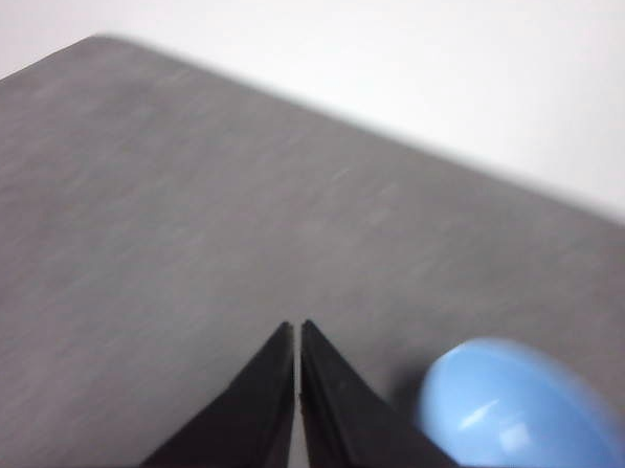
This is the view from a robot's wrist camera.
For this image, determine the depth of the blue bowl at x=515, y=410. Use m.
0.320 meters
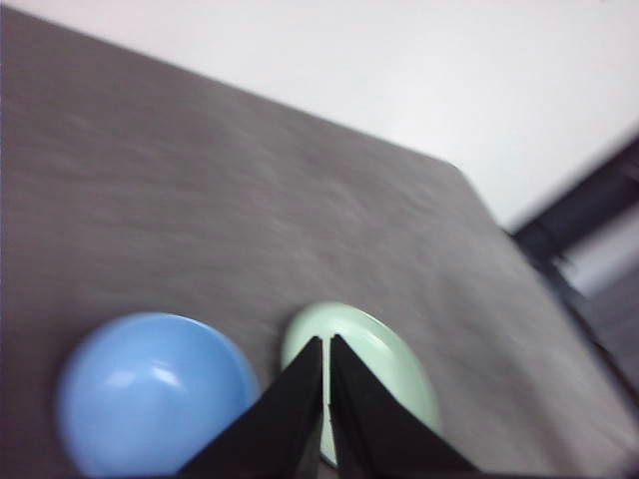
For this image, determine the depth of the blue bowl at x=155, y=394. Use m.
0.372 meters
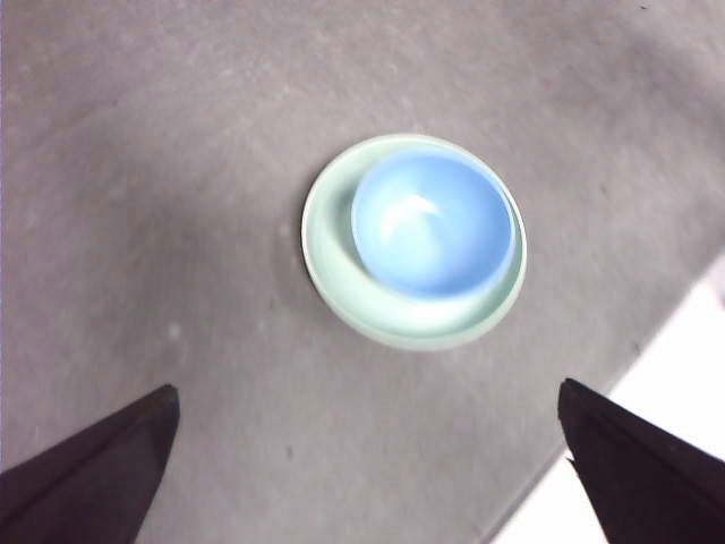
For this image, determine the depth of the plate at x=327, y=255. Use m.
0.446 meters
